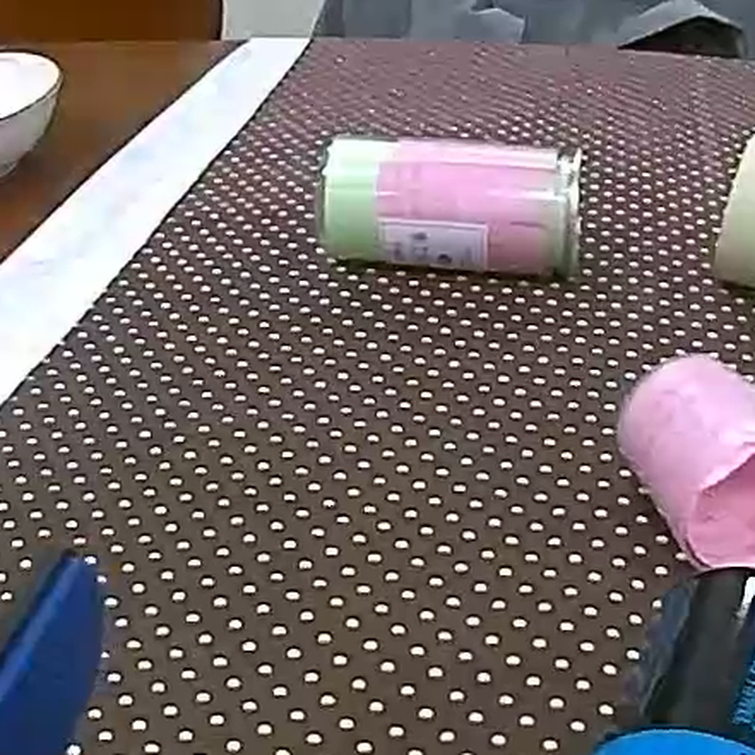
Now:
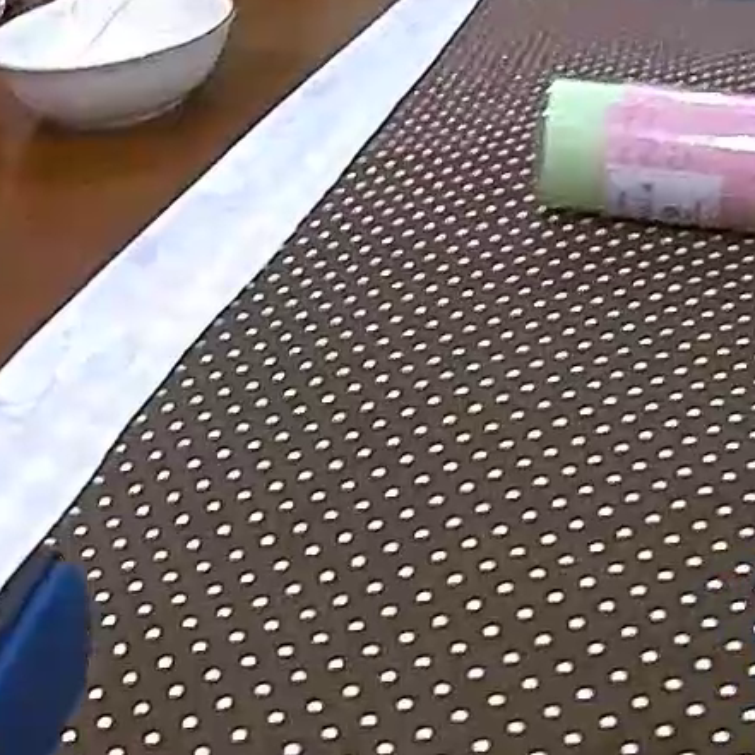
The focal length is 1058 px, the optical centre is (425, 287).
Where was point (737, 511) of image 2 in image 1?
[478, 534]
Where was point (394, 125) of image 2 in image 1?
[204, 185]
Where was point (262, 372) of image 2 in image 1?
[66, 423]
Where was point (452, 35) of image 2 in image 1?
[269, 93]
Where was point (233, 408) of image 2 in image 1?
[39, 456]
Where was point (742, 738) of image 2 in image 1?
[465, 736]
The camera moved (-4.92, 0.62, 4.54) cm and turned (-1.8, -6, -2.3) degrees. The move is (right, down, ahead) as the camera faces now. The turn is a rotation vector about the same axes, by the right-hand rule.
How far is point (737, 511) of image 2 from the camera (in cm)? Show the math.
Same point in image 1: (478, 534)
Lens distortion: too large to triangulate
Depth ≈ 34.6 cm
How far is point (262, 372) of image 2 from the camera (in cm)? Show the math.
Same point in image 1: (66, 423)
Lens distortion: too large to triangulate
Depth ≈ 42.4 cm
